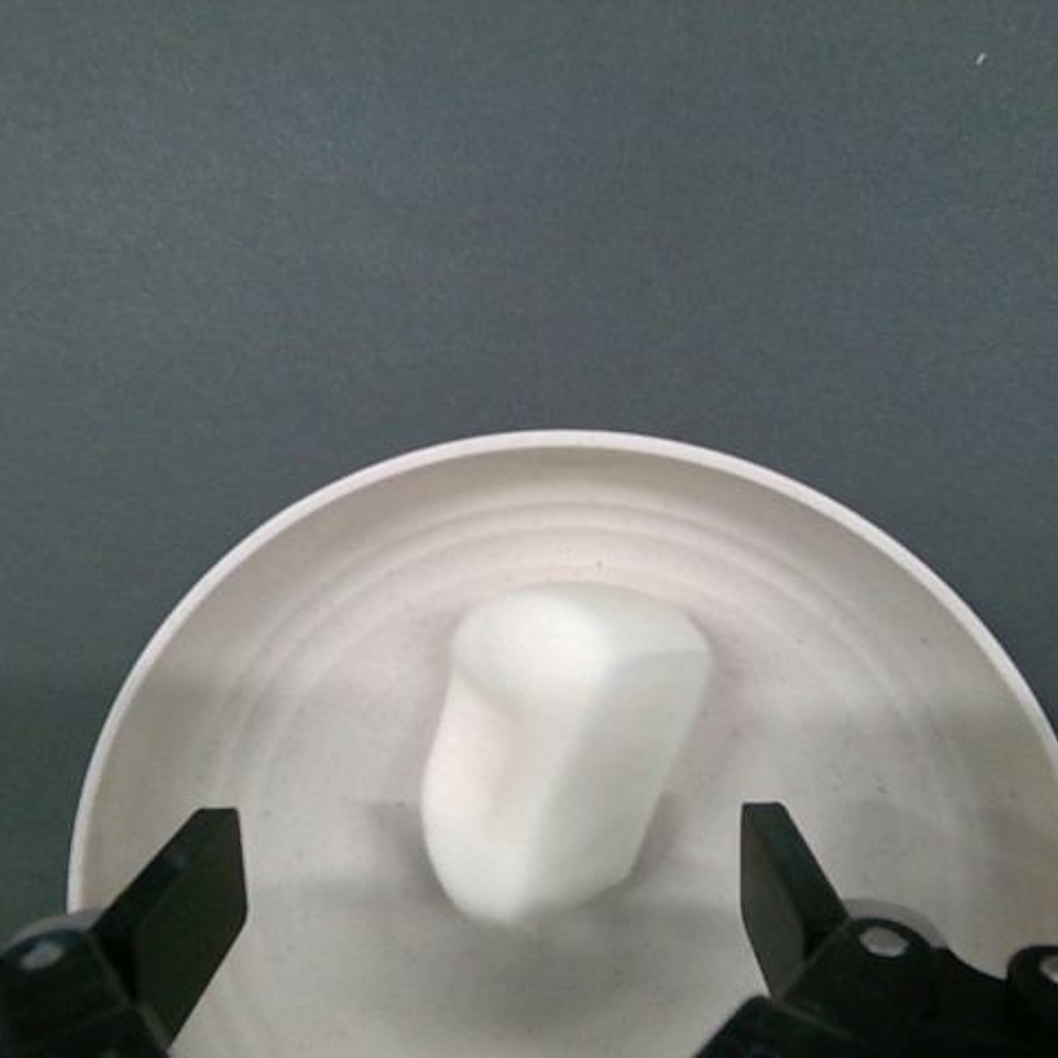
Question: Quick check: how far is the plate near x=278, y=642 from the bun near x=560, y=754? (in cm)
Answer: Roughly 6.3 cm

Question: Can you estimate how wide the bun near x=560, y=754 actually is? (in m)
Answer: Roughly 0.050 m

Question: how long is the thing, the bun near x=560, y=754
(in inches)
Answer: Roughly 2.9 in

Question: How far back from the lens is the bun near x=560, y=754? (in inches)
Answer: Roughly 6.8 in

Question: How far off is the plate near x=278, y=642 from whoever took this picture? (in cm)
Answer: Roughly 17.9 cm

